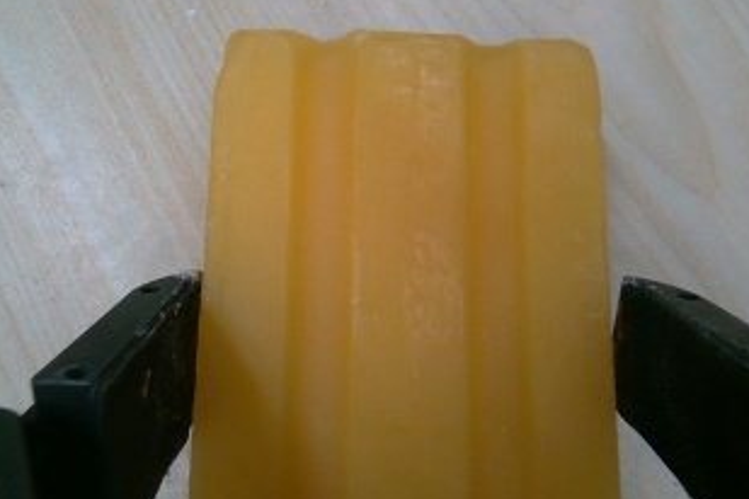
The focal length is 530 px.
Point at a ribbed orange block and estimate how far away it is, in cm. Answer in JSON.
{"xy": [403, 432], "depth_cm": 8.8}
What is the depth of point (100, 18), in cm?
13.0
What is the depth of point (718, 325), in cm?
7.2
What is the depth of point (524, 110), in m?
0.099
